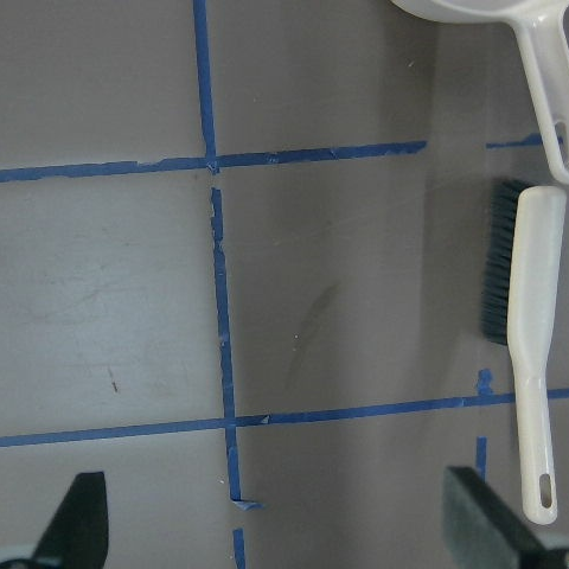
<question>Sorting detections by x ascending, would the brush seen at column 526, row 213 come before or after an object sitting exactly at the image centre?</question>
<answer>After.</answer>
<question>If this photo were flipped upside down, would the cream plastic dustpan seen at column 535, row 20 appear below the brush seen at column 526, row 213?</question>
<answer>Yes.</answer>
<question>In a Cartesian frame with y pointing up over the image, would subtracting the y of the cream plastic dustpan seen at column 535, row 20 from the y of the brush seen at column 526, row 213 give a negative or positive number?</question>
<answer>Negative.</answer>
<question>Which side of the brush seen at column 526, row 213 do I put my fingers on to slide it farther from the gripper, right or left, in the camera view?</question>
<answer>Left.</answer>
